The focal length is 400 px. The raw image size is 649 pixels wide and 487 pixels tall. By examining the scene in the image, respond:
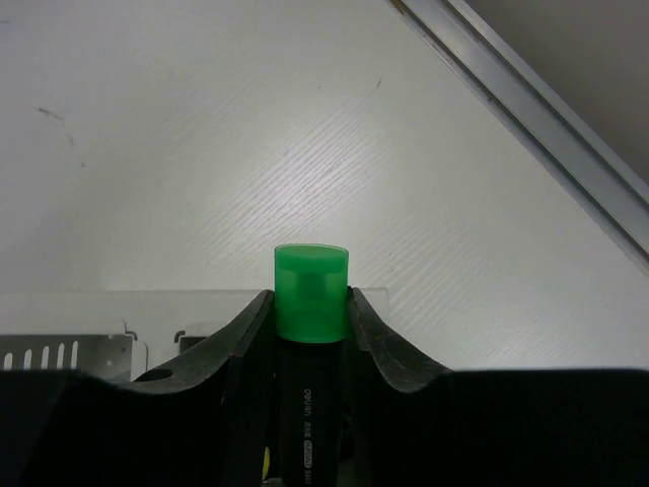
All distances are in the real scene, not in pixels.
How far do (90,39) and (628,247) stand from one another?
0.436 meters

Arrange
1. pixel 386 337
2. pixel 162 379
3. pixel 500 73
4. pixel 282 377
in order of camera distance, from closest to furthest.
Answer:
pixel 162 379, pixel 386 337, pixel 282 377, pixel 500 73

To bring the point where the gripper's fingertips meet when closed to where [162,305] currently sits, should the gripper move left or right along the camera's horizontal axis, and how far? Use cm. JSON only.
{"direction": "left", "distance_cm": 5.9}

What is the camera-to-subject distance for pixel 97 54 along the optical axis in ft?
1.002

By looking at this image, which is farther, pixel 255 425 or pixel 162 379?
pixel 255 425

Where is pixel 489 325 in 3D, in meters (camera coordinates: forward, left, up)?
(0.283, -0.115, -0.056)

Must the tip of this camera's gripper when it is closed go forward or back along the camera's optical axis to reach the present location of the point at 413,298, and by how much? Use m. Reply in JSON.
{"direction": "forward", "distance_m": 0.135}

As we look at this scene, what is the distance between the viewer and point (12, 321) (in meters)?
0.156

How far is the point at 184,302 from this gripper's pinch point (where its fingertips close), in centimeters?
5.2

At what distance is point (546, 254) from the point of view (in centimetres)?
28.9

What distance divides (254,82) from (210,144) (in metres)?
0.058

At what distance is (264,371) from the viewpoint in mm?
111

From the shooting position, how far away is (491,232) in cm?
29.0

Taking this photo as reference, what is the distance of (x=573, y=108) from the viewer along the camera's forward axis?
0.316 meters

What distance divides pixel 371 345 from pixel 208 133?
0.252 metres

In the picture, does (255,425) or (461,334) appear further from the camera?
(461,334)

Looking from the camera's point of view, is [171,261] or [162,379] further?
[171,261]

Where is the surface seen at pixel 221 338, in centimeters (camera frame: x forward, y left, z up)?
(9.6, 2.5, -2.2)

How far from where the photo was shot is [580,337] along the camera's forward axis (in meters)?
0.283

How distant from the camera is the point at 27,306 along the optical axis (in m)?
0.157

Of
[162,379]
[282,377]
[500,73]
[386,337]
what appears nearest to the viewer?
[162,379]

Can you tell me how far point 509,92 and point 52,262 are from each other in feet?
1.203

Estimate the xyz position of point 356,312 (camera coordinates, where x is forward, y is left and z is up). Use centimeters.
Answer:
(11.5, -0.9, -1.9)

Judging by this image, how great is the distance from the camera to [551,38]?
310mm

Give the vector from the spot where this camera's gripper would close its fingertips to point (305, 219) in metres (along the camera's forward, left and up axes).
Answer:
(0.141, 0.010, 0.038)

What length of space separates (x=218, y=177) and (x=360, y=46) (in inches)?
5.81

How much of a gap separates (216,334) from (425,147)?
0.241 m
